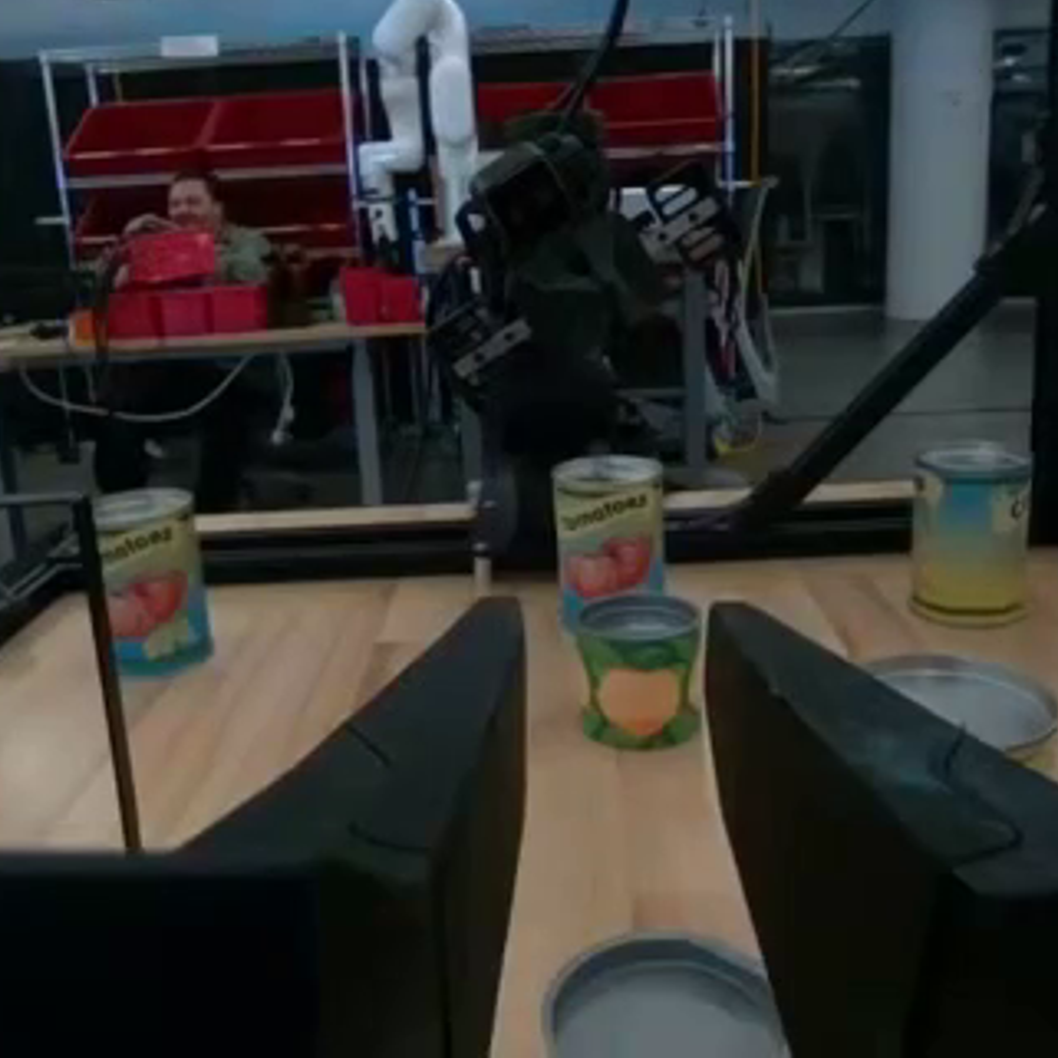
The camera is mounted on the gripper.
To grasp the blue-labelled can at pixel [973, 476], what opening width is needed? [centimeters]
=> 6.4 centimeters
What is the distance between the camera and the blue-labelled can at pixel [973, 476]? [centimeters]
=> 63.1 centimeters
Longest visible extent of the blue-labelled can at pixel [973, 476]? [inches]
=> 4.4 inches
